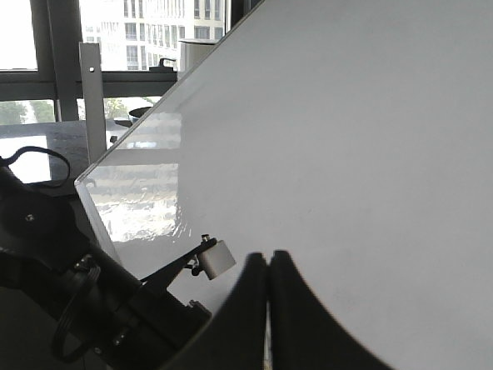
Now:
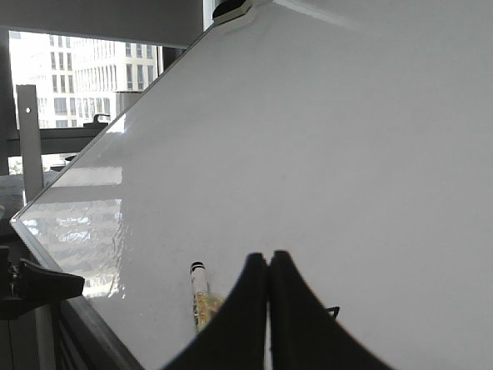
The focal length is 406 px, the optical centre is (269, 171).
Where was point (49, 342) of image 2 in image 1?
hidden
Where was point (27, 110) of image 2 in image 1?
[91, 69]
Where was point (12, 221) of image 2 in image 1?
[76, 182]
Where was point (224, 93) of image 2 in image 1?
[300, 69]
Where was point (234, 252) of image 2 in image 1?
hidden
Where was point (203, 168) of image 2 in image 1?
[271, 168]
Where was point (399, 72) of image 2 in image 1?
out of view
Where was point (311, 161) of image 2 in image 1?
[409, 194]
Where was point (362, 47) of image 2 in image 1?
[489, 33]
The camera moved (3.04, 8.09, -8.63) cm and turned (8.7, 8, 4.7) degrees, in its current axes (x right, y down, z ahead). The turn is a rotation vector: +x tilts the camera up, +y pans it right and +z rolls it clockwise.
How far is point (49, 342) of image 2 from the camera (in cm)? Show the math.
Match in image 1: hidden, so can't triangulate
Estimated depth ≈ 99.1 cm
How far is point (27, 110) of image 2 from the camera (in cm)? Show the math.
Match in image 1: (91, 69)
Lens distortion: small
With the camera's turn undone = (91, 69) rotated by (-8.7, -8, -4.7) degrees = (18, 145)
Disparity in y = 145 - 110 = 35 px
Pixels from centre = 145 - 171 = -26 px
Depth = (focal length × move down - pixels from centre × move ahead) / disparity = (406 × 8.09 - (-26) × (-8.63)) / 35 = (3284.54 - 224.38) / 35 = 3060.16 / 35 = 87.4 cm
